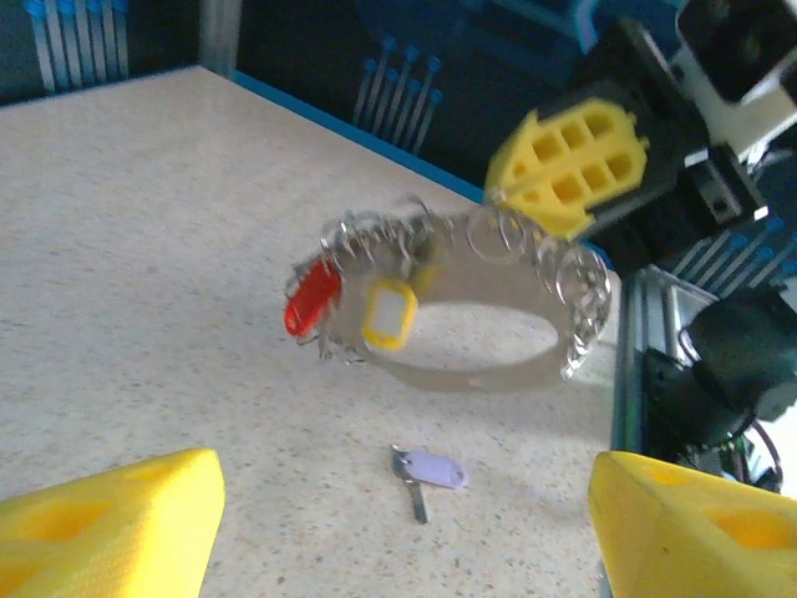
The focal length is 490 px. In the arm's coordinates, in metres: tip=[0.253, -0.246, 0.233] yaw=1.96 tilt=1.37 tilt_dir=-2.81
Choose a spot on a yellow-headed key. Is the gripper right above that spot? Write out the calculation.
Yellow-headed key: at (387, 313)
Going straight down, the gripper lands: below the image
Error right in the image ≈ 0.008 m
Error up in the image ≈ 0.114 m
Image right, in the arm's axes = (cos(yaw), sin(yaw)) = (cos(1.96), sin(1.96)) = (-0.379, 0.925)
Image up, in the arm's axes = (-sin(yaw), cos(yaw)) = (-0.925, -0.379)
Move = error right × image right + error up × image up = 0.008 × (-0.379, 0.925) + 0.114 × (-0.925, -0.379) = (-0.108, -0.036) m
Goal = tip + move = (0.253, -0.246) + (-0.108, -0.036) = (0.145, -0.282) m
Length of the move = √((-0.108)² + (-0.036)²) = 0.114 m
Lined up (within 0.02 m)? 0.114 ≥ 0.02, so no
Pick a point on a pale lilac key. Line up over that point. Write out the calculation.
Pale lilac key: at (431, 472)
Going straight down, the gripper lands: below the image
Error right in the image ≈ 0.084 m
Error up in the image ≈ 0.142 m
Image right, in the arm's axes = (cos(yaw), sin(yaw)) = (cos(1.96), sin(1.96)) = (-0.379, 0.925)
Image up, in the arm's axes = (-sin(yaw), cos(yaw)) = (-0.925, -0.379)
Move = error right × image right + error up × image up = 0.084 × (-0.379, 0.925) + 0.142 × (-0.925, -0.379) = (-0.163, 0.024) m
Goal = tip + move = (0.253, -0.246) + (-0.163, 0.024) = (0.090, -0.222) m
Length of the move = √((-0.163)² + 0.024²) = 0.165 m
Lined up already (within 0.02 m)? 0.165 ≥ 0.02, so no
